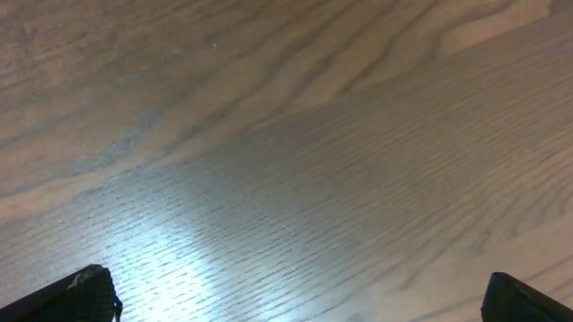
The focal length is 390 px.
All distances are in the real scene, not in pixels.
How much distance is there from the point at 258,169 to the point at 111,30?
0.418ft

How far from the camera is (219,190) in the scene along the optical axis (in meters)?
0.271

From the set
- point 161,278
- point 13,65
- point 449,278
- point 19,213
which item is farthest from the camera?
point 449,278

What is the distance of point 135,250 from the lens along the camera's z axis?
0.882ft

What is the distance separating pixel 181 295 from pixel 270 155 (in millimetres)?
123

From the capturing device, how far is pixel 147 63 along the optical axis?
0.790 feet

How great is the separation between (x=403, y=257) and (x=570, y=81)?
0.657 feet

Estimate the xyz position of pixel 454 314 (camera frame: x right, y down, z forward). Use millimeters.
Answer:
(153, 140, 345)

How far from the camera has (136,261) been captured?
271 millimetres

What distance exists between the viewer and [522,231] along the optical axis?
0.338 m

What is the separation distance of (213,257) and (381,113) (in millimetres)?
163

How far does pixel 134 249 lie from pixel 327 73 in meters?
0.181

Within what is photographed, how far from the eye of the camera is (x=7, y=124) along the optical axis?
233mm

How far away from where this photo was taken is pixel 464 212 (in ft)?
1.049

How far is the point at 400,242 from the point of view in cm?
31.4

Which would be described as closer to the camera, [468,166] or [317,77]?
[317,77]

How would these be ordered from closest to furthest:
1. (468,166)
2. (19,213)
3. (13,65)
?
1. (13,65)
2. (19,213)
3. (468,166)

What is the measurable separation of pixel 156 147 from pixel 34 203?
8.4cm

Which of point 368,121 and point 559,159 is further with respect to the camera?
point 559,159

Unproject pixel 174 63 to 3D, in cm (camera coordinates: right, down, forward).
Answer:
(-7.1, -6.2, 24.4)

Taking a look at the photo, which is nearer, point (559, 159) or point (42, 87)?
point (42, 87)

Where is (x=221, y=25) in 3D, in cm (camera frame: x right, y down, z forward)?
(-4.1, -8.6, 24.4)

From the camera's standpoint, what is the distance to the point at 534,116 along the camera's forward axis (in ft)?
1.019
